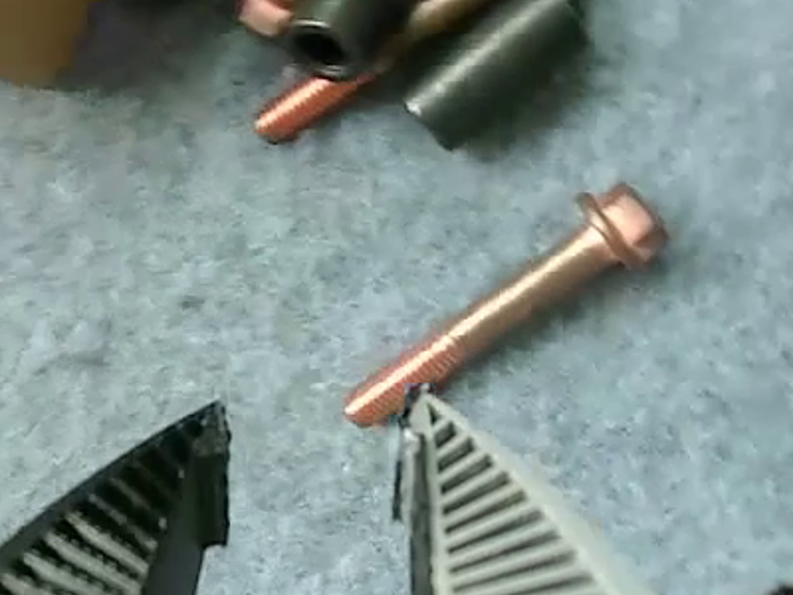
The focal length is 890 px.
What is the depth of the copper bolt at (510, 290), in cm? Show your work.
Real size ≈ 6.5 cm
Edges: (374, 373), (649, 207)
Apparent size = √((649 − 374)² + (373 − 207)²) = 321 px
Distance from the camera = focal length × real size / apparent size = 890 × 6.5 / 321 = 18.0 cm
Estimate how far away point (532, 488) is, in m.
0.106
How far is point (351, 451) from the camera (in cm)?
20.3
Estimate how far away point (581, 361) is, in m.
0.186
